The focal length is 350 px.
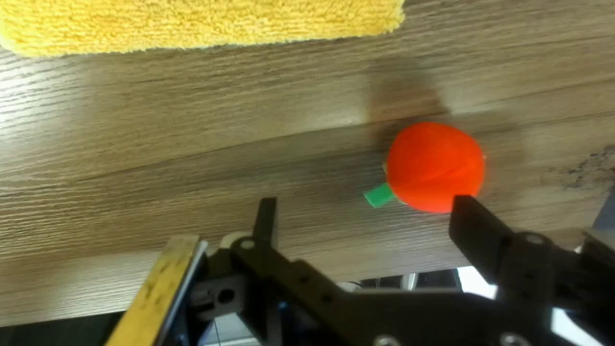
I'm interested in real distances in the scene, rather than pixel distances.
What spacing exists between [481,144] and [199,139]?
17.2 cm

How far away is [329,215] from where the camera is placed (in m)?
0.26

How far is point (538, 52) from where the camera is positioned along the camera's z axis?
0.18m

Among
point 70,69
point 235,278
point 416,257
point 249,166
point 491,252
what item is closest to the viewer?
point 235,278

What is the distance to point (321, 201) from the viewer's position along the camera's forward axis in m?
0.25

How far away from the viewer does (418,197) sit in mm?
185

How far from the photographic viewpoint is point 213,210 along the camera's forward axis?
25.1cm

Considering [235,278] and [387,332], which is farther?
[235,278]

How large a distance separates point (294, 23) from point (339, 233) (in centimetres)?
16.4

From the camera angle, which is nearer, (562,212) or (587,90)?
(587,90)

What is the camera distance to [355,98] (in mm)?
197

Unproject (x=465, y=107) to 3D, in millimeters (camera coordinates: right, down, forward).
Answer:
(90, -37, 200)

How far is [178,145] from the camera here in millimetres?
215

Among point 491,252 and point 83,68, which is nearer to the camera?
point 491,252

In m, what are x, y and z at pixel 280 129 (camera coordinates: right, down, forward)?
(-0.016, -0.026, 0.210)

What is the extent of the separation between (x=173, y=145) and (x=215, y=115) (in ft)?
0.12

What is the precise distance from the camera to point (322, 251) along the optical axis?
282 mm

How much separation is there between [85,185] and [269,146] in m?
0.13

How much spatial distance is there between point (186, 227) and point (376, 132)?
154 mm

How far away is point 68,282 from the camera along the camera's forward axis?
29.5 cm

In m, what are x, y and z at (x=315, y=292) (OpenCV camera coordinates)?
(0.002, 0.030, 0.088)

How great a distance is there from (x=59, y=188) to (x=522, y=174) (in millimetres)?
306

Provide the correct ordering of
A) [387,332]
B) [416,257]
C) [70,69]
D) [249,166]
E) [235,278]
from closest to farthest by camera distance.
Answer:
[387,332] < [235,278] < [70,69] < [249,166] < [416,257]
